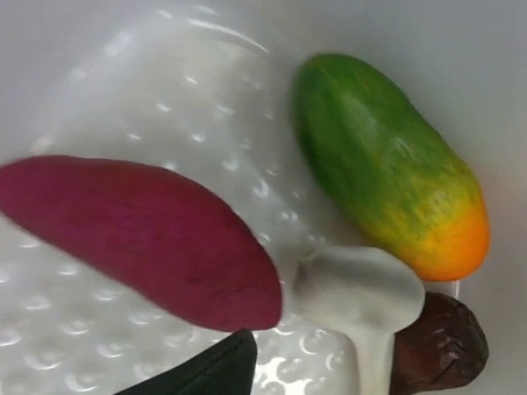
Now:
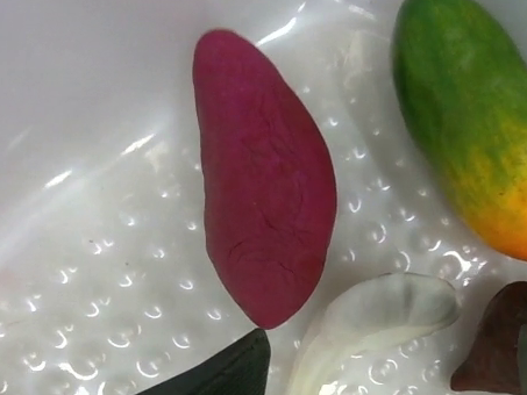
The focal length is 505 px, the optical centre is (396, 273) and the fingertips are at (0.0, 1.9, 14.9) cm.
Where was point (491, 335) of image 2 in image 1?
[406, 342]
